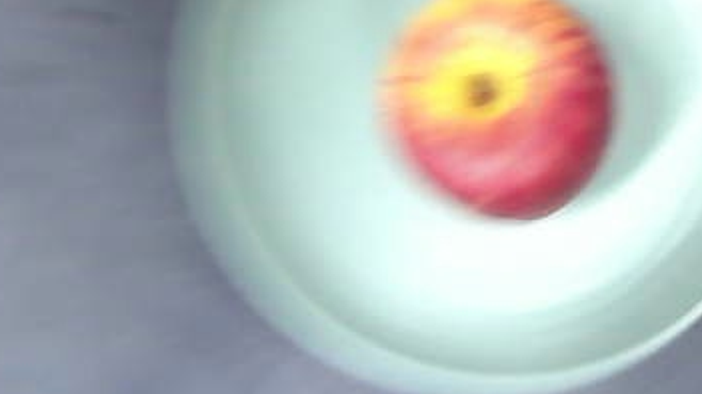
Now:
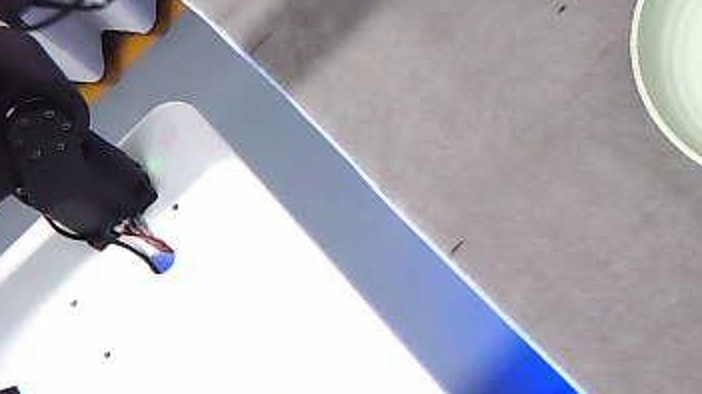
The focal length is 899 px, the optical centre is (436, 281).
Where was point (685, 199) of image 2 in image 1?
[301, 356]
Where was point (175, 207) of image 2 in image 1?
out of view
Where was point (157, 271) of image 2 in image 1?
out of view
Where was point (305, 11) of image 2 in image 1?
out of view
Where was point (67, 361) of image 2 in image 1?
out of view
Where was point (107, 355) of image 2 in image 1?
out of view
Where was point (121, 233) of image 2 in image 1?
out of view
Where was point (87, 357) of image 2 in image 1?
out of view
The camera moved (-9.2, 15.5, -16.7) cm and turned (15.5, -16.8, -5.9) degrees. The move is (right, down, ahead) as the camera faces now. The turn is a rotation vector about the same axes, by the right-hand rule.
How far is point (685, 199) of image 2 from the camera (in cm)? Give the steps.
In image 1: (301, 356)
Lens distortion: small
Without the rotation = (301, 356) rotated by (-15.5, 16.8, 5.9) degrees = (547, 612)
Shift in y = 612 - 199 = 413 px
Pixels from centre = 612 - 281 = 331 px
Depth = (focal length * move down - pixels from centre * move ahead) / shift = (899 * 15.5 - 331 * (-16.7)) / 413 = (13934.5 - (-5527.7)) / 413 = 19462.2 / 413 = 47.1 cm
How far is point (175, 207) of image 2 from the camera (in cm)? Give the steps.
In image 1: out of view, so can't triangulate
Depth ≈ 58.9 cm
